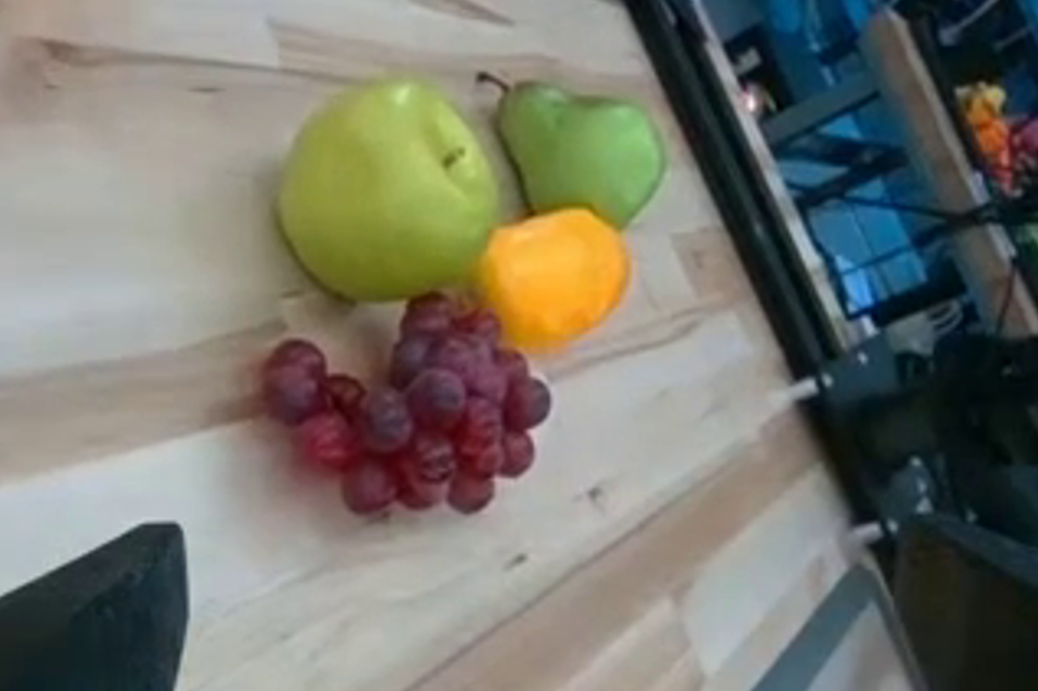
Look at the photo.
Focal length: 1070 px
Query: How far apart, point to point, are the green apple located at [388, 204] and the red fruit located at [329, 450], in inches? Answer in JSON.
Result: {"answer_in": 3.4}
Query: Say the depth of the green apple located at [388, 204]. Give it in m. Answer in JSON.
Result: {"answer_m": 0.356}
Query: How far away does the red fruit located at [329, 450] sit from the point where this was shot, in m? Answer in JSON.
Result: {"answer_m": 0.328}
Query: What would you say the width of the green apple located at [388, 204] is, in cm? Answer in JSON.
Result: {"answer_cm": 7.6}
